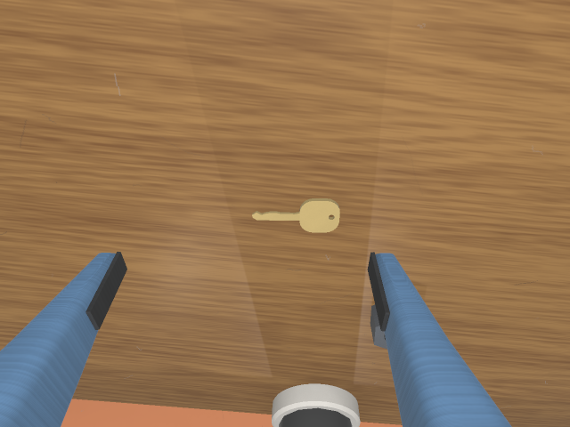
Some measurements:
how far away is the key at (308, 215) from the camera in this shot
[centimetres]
Around 24.1 centimetres

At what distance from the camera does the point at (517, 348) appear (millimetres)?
Around 323 millimetres

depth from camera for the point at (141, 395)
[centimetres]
Around 39.3 centimetres

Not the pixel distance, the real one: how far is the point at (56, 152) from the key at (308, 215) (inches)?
Around 6.2 inches

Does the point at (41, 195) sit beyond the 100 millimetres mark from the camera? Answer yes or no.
Yes

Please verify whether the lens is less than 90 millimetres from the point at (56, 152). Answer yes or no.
No

